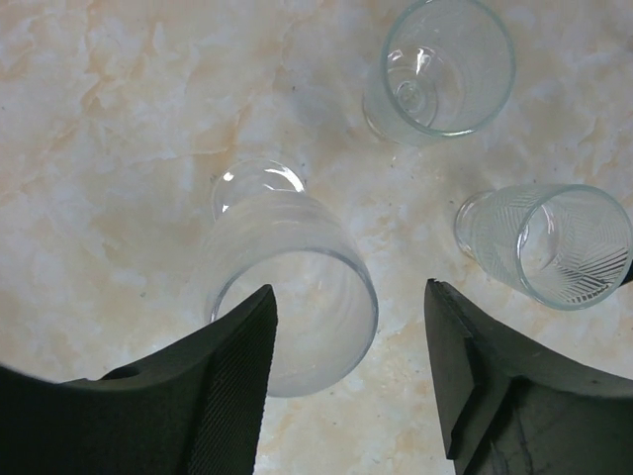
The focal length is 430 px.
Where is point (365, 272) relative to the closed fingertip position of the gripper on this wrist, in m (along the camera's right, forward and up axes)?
(0.024, 0.178, -0.008)

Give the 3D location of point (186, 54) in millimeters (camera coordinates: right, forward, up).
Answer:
(-91, 308, 128)

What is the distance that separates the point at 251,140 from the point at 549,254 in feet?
0.776

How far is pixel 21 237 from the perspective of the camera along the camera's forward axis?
32.2 cm

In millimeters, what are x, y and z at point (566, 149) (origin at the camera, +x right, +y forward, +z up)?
(197, 319, 69)

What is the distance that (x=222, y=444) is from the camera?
0.275 feet

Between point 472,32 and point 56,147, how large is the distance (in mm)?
284

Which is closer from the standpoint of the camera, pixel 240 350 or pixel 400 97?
pixel 240 350

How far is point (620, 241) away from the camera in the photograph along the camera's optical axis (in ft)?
0.712

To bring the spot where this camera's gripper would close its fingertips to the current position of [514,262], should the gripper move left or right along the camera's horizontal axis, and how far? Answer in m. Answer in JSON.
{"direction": "right", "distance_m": 0.090}

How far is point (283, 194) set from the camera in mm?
320

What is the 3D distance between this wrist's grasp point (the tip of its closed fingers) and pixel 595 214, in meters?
0.164

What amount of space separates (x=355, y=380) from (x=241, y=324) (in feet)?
0.844

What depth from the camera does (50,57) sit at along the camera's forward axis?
1.009 ft

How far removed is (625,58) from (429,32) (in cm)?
21.2

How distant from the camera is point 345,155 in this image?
31.8 cm

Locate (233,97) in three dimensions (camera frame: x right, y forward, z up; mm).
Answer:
(-58, 312, 100)

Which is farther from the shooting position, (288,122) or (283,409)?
(283,409)

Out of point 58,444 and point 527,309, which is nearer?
point 58,444

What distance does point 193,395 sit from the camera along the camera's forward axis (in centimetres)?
6.9

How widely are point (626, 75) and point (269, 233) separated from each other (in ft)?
0.999

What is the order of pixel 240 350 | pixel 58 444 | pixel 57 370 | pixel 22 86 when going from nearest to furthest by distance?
pixel 58 444, pixel 240 350, pixel 22 86, pixel 57 370

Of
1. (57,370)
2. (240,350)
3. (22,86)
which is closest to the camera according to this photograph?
(240,350)

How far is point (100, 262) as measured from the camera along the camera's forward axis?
325 millimetres

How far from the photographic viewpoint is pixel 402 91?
0.310 meters

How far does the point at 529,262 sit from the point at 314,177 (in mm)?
183

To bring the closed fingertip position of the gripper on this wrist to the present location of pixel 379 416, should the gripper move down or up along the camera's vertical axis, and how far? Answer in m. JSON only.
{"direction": "down", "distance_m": 0.126}
